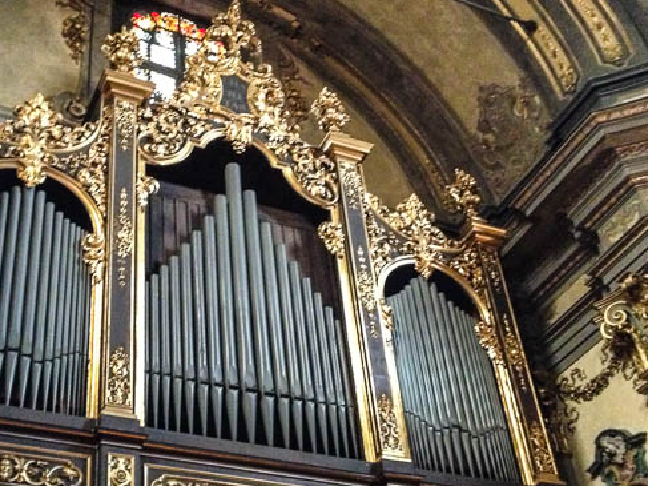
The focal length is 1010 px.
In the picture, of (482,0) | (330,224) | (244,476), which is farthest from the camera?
(482,0)

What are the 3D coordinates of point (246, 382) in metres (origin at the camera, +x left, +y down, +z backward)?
(0.47, 0.86, -6.16)

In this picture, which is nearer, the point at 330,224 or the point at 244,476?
the point at 244,476

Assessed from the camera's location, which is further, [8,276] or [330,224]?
[330,224]

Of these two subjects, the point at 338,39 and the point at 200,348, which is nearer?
the point at 200,348

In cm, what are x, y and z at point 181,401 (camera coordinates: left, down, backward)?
(84, 94, -592)

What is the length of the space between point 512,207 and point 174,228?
284 centimetres

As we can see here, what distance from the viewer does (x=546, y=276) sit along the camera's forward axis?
27.4ft

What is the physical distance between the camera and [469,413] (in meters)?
7.03

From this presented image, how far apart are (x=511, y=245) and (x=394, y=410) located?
2.41 meters

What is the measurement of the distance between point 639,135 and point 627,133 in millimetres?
88

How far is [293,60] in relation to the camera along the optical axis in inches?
401

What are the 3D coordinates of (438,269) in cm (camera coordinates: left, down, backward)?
(-87, 21, -780)

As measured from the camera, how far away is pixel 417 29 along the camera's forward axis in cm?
954

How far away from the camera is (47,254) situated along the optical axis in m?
6.14

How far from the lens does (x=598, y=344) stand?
25.2ft

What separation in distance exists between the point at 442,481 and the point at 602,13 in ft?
13.4

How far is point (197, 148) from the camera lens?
287 inches

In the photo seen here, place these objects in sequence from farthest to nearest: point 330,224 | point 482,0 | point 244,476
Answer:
point 482,0, point 330,224, point 244,476

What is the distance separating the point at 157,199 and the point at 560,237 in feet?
10.8

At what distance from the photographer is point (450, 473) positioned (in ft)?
21.7

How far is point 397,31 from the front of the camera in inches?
382

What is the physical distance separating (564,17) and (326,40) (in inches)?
102
